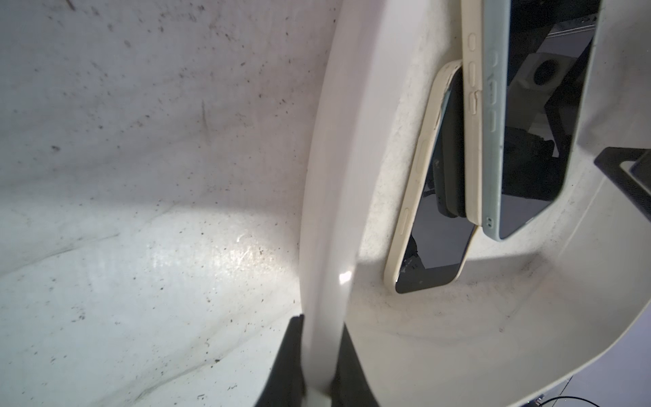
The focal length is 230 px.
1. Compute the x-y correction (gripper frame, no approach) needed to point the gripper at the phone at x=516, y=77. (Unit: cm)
Right 10.6 cm, up 8.8 cm.
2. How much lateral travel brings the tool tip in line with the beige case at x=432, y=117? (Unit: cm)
Right 6.7 cm.
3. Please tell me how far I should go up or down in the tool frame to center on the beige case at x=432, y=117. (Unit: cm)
Up 6.8 cm.
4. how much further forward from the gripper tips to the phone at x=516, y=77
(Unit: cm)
~7.6 cm.
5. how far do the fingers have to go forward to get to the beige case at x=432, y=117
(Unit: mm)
~79 mm.
